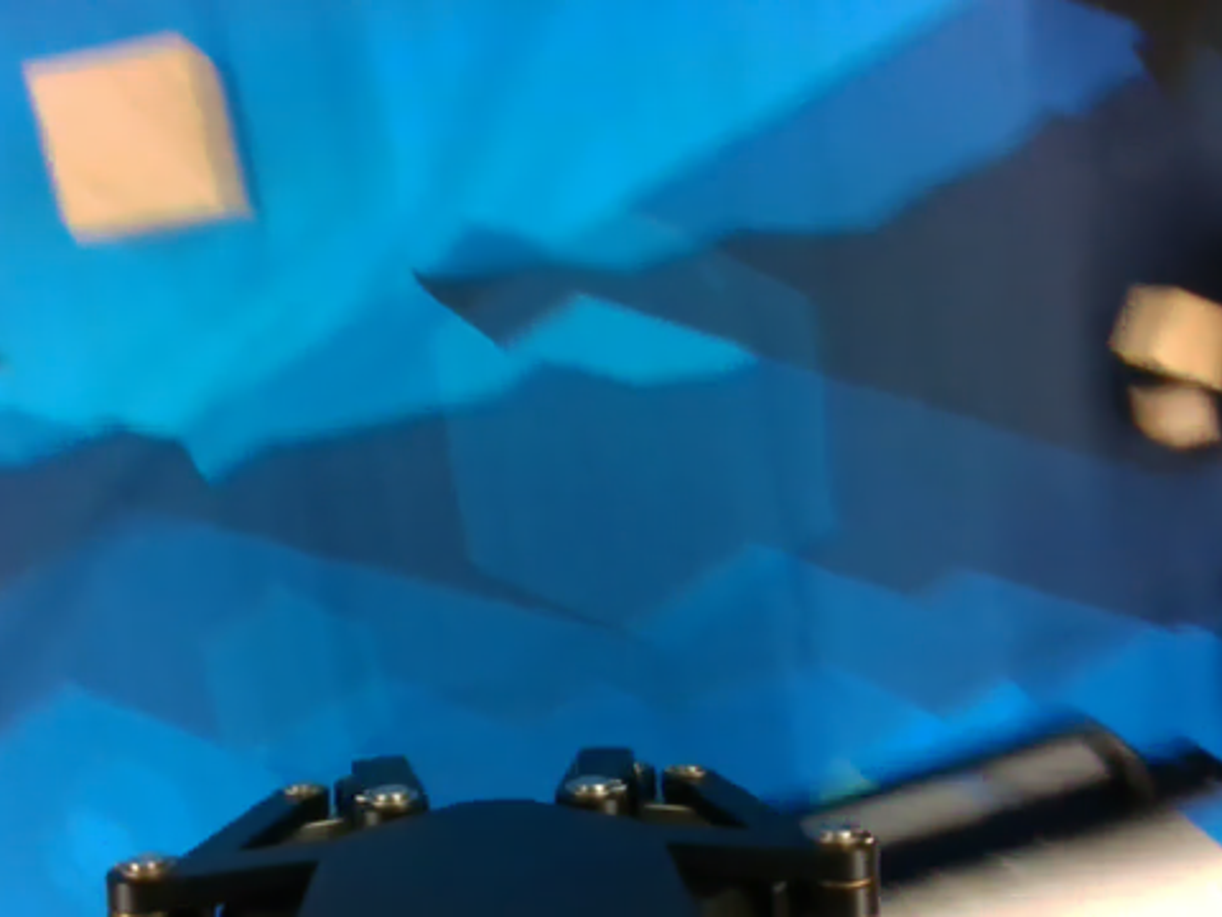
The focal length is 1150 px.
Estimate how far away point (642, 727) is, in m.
0.538
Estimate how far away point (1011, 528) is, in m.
0.528
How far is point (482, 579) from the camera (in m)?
0.522
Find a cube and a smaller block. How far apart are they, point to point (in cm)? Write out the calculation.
Cube: pixel (128, 103), depth ≈ 42.2 cm
Smaller block: pixel (1182, 334), depth ≈ 48.6 cm
Difference in the image plane ≈ 43.0 cm
Depth difference = 48.6 - 42.2 = 6.4 cm
Total distance = √(difference in the image plane² + depth difference²) = √(43.0² + 6.4²) = 43.5 cm
